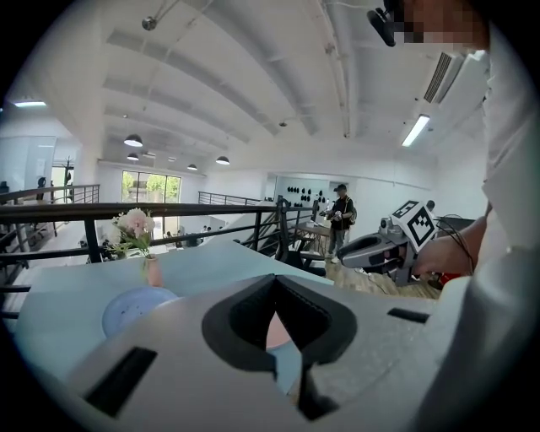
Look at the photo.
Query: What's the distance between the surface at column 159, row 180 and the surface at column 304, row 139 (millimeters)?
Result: The segment joining the surface at column 159, row 180 and the surface at column 304, row 139 has a length of 7048 mm.
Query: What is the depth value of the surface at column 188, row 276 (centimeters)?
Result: The estimated depth of the surface at column 188, row 276 from the camera is 47.0 cm.
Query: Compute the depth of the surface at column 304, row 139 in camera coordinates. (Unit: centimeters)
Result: The range from the camera to the surface at column 304, row 139 is 420.2 cm.
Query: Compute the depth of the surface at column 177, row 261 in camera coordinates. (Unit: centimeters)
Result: In this image, the depth of the surface at column 177, row 261 is roughly 55.5 cm.
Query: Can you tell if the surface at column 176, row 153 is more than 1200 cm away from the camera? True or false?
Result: False.
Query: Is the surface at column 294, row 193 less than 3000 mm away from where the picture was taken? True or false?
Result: False.
